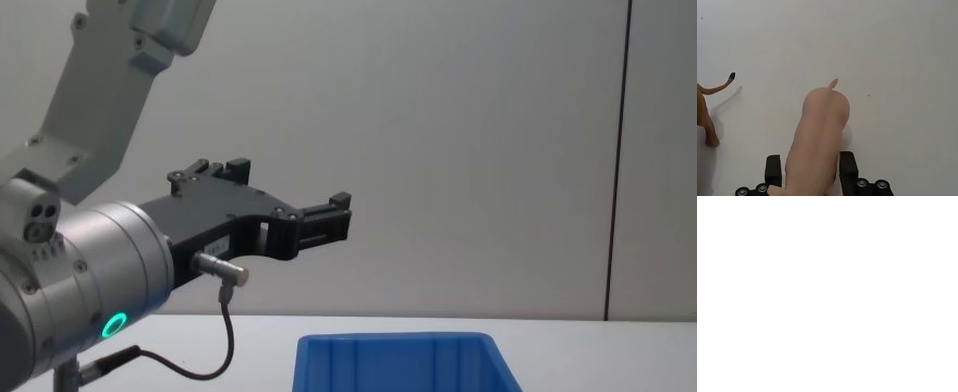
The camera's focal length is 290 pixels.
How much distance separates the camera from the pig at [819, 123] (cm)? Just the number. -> 17.3
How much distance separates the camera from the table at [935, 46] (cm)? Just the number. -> 28.0
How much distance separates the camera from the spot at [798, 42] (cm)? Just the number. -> 27.3
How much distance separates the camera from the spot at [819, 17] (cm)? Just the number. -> 29.6
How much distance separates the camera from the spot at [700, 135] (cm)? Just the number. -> 20.6
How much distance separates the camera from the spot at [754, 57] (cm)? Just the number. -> 25.7
